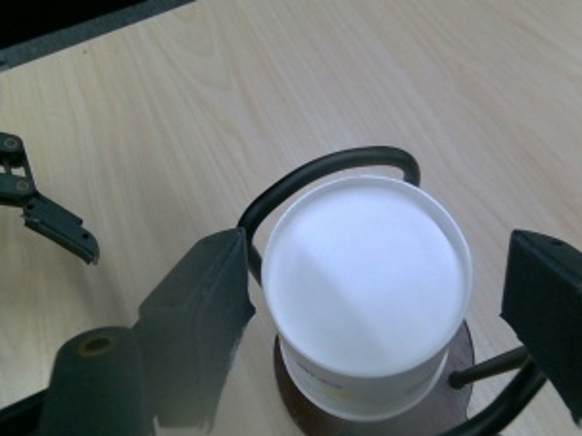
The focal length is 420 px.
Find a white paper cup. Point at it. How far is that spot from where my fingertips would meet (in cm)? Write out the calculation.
Where the fingertips would meet: pixel (372, 254), depth ≈ 11.2 cm
White paper cup: pixel (365, 273), depth ≈ 11.4 cm
Ahead = object depth - fingertip depth = 11.4 - 11.2 = 0.2 cm
Right of the fingertips ≈ -0.2 cm
Down from the fingertips ≈ 0.5 cm
Straight-line distance = √(ahead² + right² + down²) = √(0.2² + (-0.2)² + 0.5²) = 0.6 cm
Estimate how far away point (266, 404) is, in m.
0.226
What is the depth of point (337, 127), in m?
0.301
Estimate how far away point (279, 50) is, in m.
0.335
